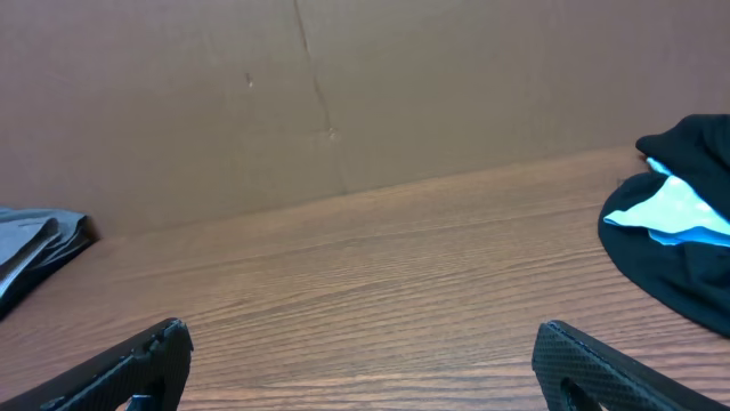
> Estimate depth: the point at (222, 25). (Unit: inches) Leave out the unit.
21.1
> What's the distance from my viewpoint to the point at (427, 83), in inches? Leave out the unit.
22.0
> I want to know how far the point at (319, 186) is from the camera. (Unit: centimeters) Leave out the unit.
64.8
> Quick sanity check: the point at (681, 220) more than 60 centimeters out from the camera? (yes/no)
No
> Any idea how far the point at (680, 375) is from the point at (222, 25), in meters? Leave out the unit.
0.631
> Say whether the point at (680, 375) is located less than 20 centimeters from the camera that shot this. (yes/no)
No
